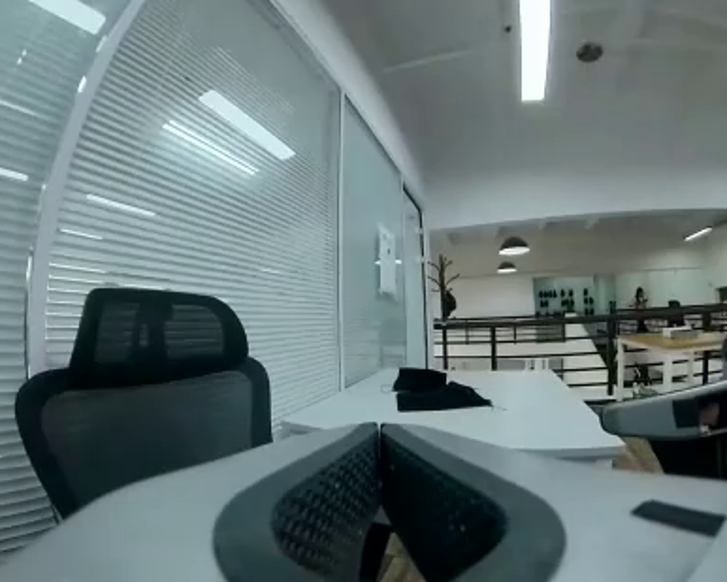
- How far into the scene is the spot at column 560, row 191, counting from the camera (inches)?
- 111.5 inches
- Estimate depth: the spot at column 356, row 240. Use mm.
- 1592 millimetres
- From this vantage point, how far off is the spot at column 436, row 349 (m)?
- 3.355 metres
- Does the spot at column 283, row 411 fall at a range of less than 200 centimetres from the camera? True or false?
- true
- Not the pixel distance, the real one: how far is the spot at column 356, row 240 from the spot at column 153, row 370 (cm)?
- 125.6 centimetres
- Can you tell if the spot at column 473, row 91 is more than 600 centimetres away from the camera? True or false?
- false
